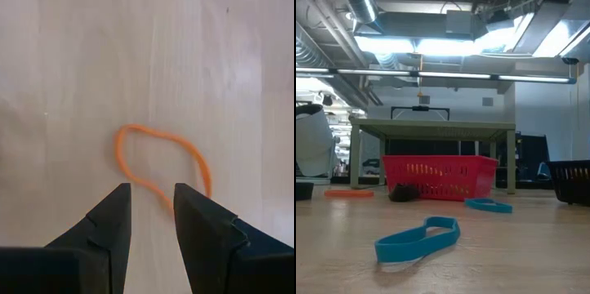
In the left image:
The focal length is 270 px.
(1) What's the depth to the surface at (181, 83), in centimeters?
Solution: 15.9
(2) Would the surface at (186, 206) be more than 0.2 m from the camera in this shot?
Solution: No.
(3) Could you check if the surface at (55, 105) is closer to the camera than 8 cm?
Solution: No.
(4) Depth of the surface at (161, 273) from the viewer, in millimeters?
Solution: 157
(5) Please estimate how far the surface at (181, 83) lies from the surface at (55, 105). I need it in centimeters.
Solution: 7.4
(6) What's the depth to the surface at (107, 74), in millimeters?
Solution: 139
